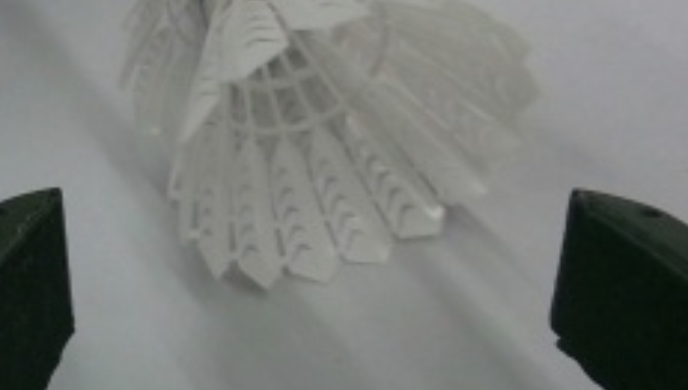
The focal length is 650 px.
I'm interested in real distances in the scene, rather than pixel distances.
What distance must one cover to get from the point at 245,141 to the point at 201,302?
40mm

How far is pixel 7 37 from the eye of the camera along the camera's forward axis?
16.1 centimetres

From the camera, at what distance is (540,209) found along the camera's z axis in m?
0.143

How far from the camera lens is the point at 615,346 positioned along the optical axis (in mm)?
88

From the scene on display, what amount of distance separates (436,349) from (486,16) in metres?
0.089

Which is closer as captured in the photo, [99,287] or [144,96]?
[99,287]

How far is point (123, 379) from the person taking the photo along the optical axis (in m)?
0.119

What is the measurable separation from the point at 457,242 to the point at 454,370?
0.087 ft

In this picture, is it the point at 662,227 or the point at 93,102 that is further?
the point at 93,102

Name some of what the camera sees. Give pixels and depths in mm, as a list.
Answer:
- stacked shuttlecocks (317, 120): 152 mm

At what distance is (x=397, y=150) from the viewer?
149 mm

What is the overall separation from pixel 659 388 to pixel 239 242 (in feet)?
0.264

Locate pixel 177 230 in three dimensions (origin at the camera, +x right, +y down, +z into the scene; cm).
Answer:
(-3.6, 0.8, 13.6)

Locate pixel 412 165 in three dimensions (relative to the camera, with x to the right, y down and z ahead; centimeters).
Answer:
(1.5, -0.7, 14.7)

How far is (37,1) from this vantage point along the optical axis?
168 mm

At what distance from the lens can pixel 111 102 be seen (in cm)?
15.2

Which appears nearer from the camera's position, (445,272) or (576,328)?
(576,328)

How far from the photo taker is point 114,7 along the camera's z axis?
0.550 feet
